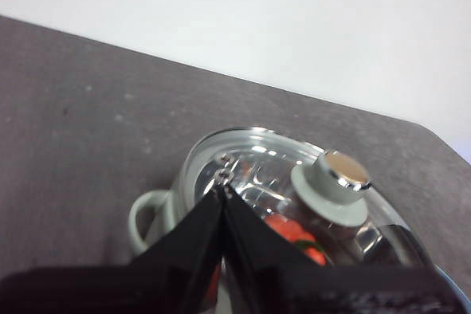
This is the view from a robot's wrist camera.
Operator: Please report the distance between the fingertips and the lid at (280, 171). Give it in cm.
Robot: 29.0 centimeters
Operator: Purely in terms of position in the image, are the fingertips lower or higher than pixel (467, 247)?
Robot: higher
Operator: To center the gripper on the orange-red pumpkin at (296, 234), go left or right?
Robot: right
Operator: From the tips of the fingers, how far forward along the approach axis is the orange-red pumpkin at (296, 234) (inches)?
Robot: 6.1 inches
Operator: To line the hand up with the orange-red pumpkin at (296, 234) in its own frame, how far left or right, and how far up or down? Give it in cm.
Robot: right by 6.6 centimeters, down by 13.5 centimeters
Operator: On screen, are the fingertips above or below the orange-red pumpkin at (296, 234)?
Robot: above
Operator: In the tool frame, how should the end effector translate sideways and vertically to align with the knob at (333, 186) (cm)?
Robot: right by 8.6 centimeters, down by 7.2 centimeters
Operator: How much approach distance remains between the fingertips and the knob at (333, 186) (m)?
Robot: 0.130 meters
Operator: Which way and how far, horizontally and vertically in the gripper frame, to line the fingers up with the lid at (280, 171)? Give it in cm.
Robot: right by 6.7 centimeters, down by 12.5 centimeters
